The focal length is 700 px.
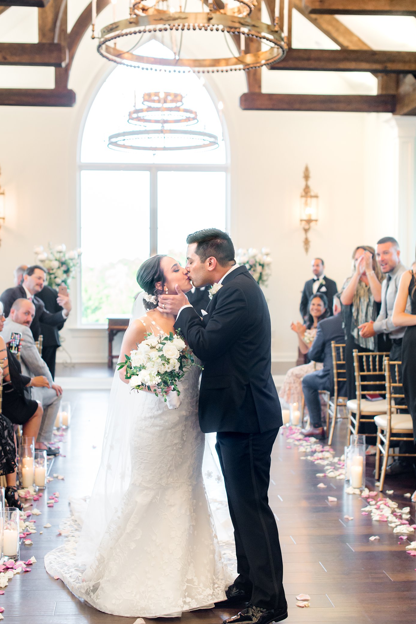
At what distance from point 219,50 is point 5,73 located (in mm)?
3999

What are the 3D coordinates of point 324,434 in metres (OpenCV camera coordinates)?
(1.19, 1.26, 7.20)

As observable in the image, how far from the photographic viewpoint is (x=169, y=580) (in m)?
3.34

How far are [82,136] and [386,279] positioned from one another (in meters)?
8.71

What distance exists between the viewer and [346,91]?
43.3ft

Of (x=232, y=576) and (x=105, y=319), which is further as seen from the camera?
(x=105, y=319)

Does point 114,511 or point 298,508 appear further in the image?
point 298,508

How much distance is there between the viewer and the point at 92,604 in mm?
3396

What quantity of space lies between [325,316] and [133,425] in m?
4.96

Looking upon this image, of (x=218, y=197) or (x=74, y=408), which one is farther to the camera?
(x=218, y=197)

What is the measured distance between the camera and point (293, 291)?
1315 cm

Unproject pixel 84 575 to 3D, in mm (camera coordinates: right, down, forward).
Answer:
(-616, 1316, 3513)

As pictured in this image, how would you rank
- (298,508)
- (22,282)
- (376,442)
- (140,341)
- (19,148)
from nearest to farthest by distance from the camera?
(140,341)
(298,508)
(376,442)
(22,282)
(19,148)

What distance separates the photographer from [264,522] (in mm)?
3212

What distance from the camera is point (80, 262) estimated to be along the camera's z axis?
13.4 meters

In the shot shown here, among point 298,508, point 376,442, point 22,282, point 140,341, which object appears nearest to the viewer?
point 140,341

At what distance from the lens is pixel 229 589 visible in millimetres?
3472

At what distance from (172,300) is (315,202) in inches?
407

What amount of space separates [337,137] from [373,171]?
3.37 feet

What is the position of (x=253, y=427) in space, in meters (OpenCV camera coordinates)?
(0.20, 0.52, 3.15)

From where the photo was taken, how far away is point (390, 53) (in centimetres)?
882

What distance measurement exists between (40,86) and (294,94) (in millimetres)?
4939

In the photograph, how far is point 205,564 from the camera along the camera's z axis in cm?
347
